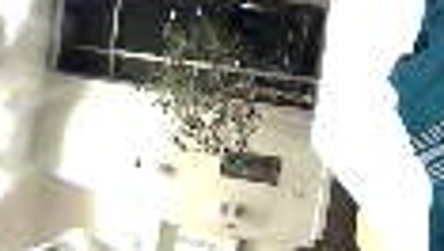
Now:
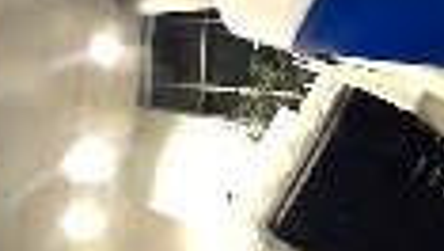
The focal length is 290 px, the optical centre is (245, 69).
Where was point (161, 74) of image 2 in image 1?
[71, 35]
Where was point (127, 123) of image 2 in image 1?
[34, 86]
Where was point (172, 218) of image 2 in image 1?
[79, 185]
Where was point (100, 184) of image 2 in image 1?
[5, 149]
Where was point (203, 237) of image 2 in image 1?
[111, 205]
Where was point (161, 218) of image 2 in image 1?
[67, 186]
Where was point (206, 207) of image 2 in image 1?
[114, 174]
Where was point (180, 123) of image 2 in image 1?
[88, 88]
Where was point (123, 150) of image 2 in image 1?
[29, 114]
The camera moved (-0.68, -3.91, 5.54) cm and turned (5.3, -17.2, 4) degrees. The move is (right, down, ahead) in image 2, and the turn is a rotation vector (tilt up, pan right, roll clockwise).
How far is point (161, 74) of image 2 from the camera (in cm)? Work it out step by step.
Match in image 1: (71, 35)
Lens distortion: too large to triangulate
Estimated depth ~ 428.2 cm
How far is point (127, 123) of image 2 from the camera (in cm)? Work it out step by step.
Match in image 1: (34, 86)
Lens distortion: too large to triangulate
Estimated depth ~ 392.5 cm
